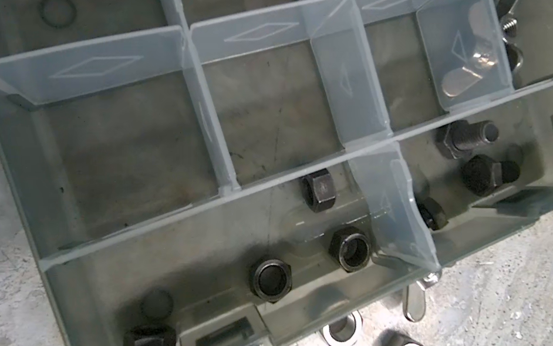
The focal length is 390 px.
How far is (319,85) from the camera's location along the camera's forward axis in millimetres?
228

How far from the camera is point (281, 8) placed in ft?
0.54

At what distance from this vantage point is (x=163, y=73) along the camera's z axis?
20.8 centimetres

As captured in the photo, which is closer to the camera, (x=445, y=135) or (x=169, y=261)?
(x=169, y=261)

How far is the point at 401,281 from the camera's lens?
0.611 feet

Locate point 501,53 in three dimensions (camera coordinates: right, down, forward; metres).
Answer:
(0.112, -0.055, 0.191)

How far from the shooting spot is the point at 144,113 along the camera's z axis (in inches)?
8.10

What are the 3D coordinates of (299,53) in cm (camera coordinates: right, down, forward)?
(1.3, -6.3, 22.6)

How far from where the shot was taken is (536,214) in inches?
8.01

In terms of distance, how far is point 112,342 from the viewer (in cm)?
19.2

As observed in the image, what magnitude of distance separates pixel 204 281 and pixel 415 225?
0.11 meters

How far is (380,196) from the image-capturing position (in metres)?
0.20

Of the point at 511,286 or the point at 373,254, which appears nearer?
the point at 373,254

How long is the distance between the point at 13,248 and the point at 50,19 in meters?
0.10

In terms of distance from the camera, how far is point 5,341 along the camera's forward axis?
0.19 meters

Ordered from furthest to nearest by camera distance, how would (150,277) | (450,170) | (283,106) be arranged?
(450,170) > (283,106) > (150,277)

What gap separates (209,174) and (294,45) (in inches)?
3.25

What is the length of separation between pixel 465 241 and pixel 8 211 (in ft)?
0.74

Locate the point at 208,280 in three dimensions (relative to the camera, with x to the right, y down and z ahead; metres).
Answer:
(-0.035, 0.053, 0.209)

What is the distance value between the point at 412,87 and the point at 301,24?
3.50 inches

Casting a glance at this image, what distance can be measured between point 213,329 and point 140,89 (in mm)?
117

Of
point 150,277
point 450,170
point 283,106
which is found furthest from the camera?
point 450,170

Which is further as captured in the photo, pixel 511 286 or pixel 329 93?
pixel 511 286
